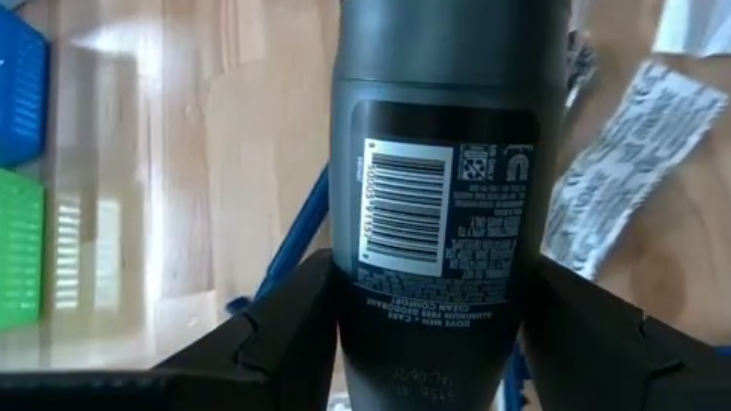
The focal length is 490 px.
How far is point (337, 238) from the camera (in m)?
0.095
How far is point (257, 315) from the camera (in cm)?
7.5
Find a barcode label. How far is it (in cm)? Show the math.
Position in the image: (405, 190)
Edges: (397, 270), (409, 144)
Size in the image = √((409 - 397)² + (270 - 144)²) = 127 px
True size ≈ 2.2 cm
Depth = focal length × true size / size in the image = 490 × 2.2 / 127 = 8.5 cm
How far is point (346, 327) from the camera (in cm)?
9.6
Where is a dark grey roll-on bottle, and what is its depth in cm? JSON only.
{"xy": [445, 109], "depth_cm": 7.8}
